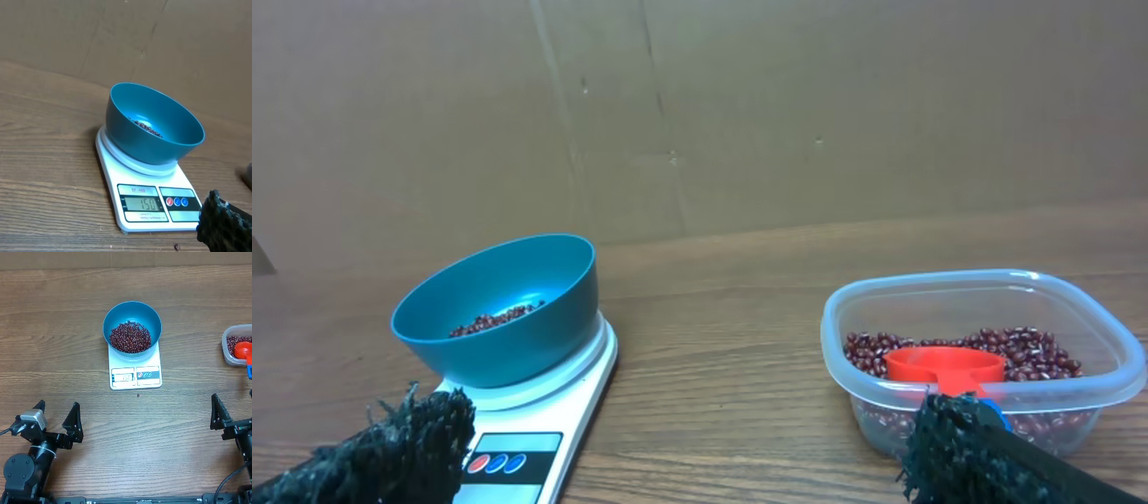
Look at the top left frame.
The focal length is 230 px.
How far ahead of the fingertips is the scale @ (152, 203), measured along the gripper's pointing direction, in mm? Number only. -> 171
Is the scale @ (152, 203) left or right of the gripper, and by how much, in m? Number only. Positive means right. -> 0.080
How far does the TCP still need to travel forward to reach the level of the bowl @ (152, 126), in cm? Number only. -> 33.4
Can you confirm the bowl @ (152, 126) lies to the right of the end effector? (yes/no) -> Yes
